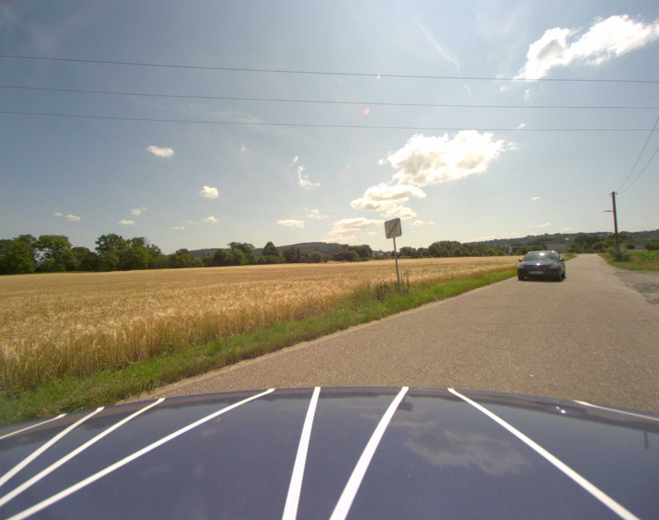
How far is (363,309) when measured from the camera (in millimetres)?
7550

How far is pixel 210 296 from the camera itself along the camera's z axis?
27.2ft

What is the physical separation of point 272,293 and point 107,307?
14.9ft

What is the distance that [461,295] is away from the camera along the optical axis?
10.2 m

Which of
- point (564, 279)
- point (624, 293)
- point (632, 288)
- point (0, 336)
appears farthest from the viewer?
point (564, 279)

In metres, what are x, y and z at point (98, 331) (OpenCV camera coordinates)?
(-4.25, 1.31, 4.57)

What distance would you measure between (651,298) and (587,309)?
399cm

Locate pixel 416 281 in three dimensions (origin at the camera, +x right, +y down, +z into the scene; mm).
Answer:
(3940, 975, 12145)

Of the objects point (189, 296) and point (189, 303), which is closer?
point (189, 303)

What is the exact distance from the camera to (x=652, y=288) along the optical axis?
37.9 ft

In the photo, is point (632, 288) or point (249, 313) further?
point (632, 288)

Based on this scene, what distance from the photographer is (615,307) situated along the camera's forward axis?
26.3 ft

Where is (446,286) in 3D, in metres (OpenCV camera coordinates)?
(5.22, 1.19, 11.98)

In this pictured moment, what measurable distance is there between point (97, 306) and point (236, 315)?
13.7 ft

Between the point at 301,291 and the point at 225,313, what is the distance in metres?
3.57

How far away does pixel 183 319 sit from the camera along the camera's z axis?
17.8ft

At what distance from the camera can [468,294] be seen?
35.2ft

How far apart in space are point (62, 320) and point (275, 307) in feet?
15.2

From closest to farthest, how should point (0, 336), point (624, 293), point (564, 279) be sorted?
1. point (0, 336)
2. point (624, 293)
3. point (564, 279)

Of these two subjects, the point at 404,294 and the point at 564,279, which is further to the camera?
the point at 564,279

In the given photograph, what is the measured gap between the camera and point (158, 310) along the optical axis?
614 cm

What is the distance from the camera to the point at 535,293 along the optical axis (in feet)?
34.9

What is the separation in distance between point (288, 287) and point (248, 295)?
203cm
